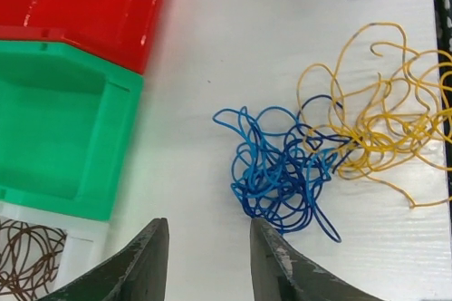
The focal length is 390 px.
> Which side would I find the red tray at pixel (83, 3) on relative to my fingers, left or right?
(A) right (B) left
B
> What depth does the camera see the red tray at?
(A) 38.6 centimetres (B) 73.0 centimetres
A
